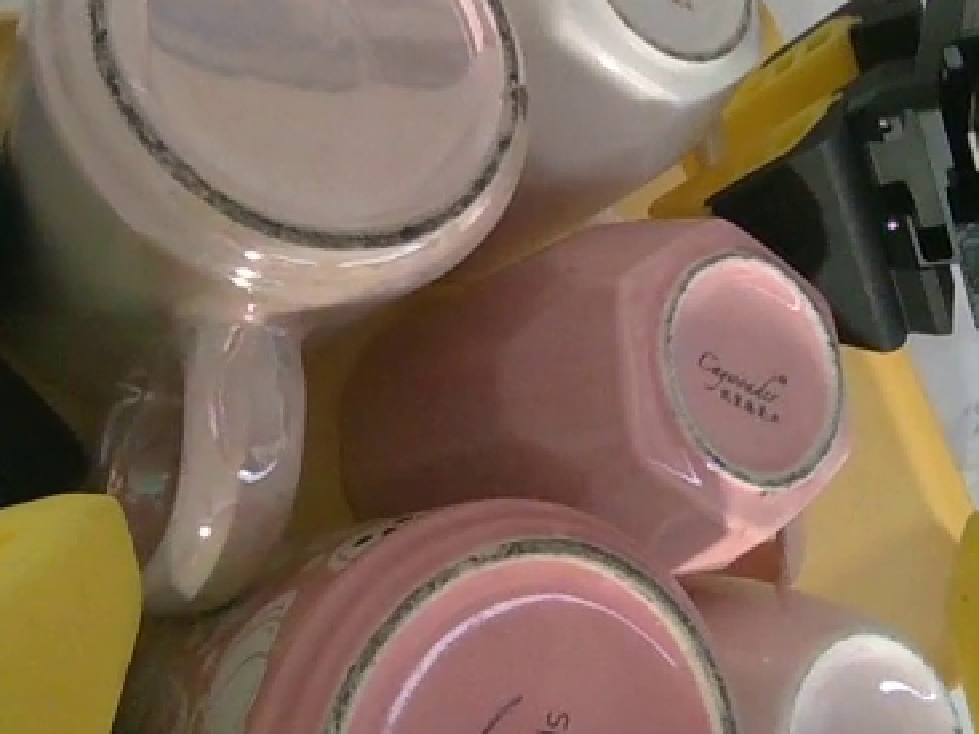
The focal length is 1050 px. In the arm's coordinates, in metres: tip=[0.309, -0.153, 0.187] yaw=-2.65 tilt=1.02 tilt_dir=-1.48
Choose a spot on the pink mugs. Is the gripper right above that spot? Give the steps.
Pink mugs: pixel (713, 399)
Where the gripper would land: (282, 594)
Offset right in the picture ≈ 0.077 m
Offset up in the picture ≈ 0.037 m
Picture right, in the arm's axes = (cos(yaw), sin(yaw)) = (cos(-2.65), sin(-2.65)) = (-0.882, -0.472)
Picture up, in the arm's axes = (-sin(yaw), cos(yaw)) = (0.472, -0.882)
Move = offset right × picture right + offset up × picture up = 0.077 × (-0.882, -0.472) + 0.037 × (0.472, -0.882) = (-0.050, -0.069) m
Target = tip + move = (0.309, -0.153) + (-0.050, -0.069) = (0.259, -0.222) m
Length of the move = √((-0.050)² + (-0.069)²) = 0.085 m
Lined up (within 0.02 m)? 0.085 ≥ 0.02, so no
